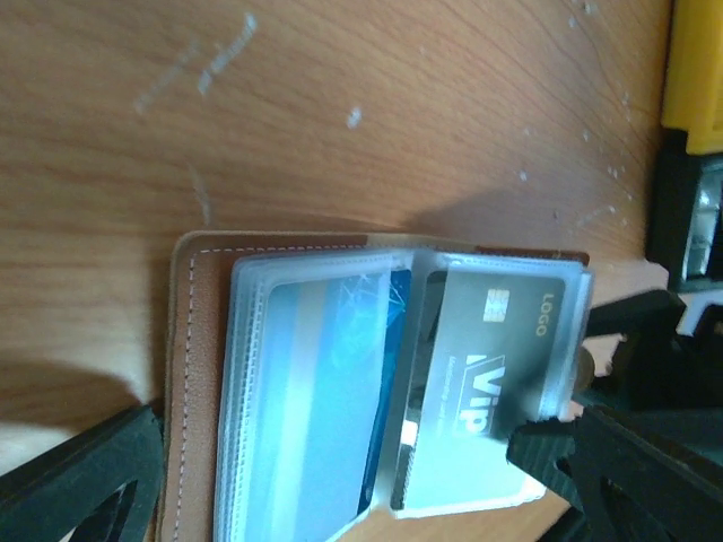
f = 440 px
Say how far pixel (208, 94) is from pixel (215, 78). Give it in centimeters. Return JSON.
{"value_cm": 0.4}
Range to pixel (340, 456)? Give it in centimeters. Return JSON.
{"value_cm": 12.5}
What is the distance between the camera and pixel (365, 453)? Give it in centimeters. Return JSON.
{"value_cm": 13.4}
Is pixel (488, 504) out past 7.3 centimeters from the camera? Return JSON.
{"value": true}
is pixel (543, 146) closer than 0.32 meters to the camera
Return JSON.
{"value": true}
